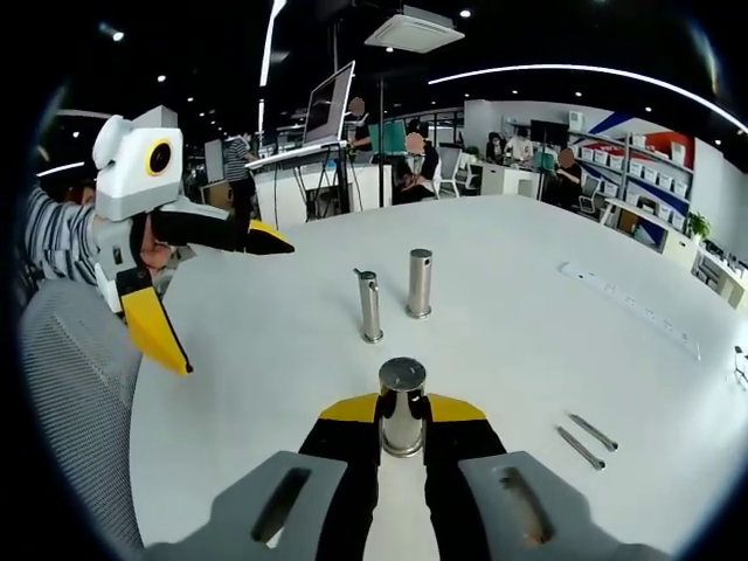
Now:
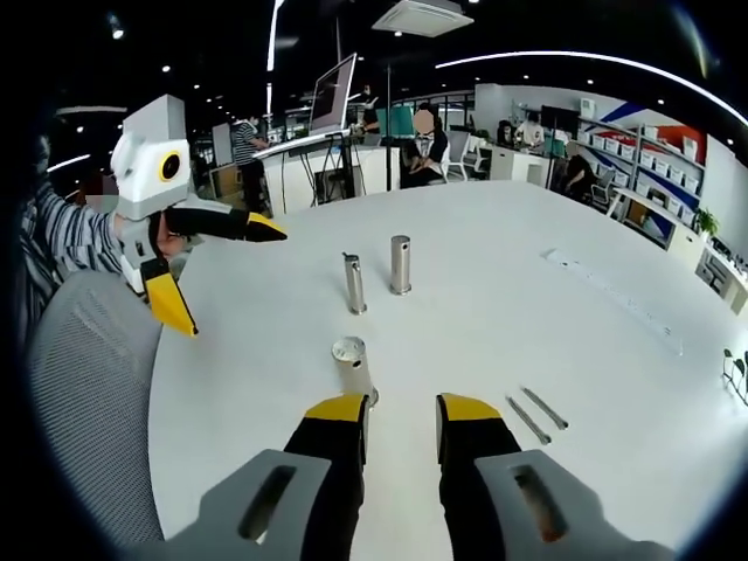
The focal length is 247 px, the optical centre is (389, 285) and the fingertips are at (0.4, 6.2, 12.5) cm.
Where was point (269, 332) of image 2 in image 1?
[270, 363]
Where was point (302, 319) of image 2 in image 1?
[308, 348]
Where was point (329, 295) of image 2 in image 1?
[340, 319]
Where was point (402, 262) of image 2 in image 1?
[423, 280]
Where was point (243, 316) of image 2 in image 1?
[240, 342]
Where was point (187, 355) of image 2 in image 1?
[177, 389]
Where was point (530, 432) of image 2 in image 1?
[581, 459]
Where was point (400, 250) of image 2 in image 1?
[421, 266]
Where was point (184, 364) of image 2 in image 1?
[173, 399]
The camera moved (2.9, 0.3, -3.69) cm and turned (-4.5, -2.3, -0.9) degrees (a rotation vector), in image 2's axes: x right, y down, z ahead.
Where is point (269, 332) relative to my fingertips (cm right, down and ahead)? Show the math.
Same point in image 1: (270, 363)
Lens distortion: large, but it has little effect on this depth
Without the rotation = (270, 363) rotated by (4.5, 2.3, 0.9) degrees = (283, 339)
Shift in x = 283 - 269 = 14 px
Pixels from centre = 283 - 389 = -106 px
Depth = (focal length * move right - pixels from centre * move ahead) / shift = (247 * 2.9 - (-106) * (-3.69)) / 14 = (716.3 - 391.14) / 14 = 325.16 / 14 = 23.2 cm
Right of the camera: about -12.5 cm
Down from the camera: about 4.8 cm
Offset = (right, down, depth) - fingertips = (-12.5, 4.8, 23.2) - (0.4, 6.2, 12.5) = (-12.9, -1.4, 10.7) cm
Would the fingertips close on that exact spot? no
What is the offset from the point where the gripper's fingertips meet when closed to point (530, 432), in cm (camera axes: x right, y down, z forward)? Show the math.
Same point in image 1: (581, 459)
Lens distortion: too large to triangulate
Estimated depth: about 13.9 cm
Right of the camera: about 10.6 cm
Down from the camera: about 11.1 cm
Offset = (right, down, depth) - fingertips = (10.6, 11.1, 13.9) - (0.4, 6.2, 12.5) = (10.2, 4.9, 1.4) cm
Would the fingertips close on that exact spot? no
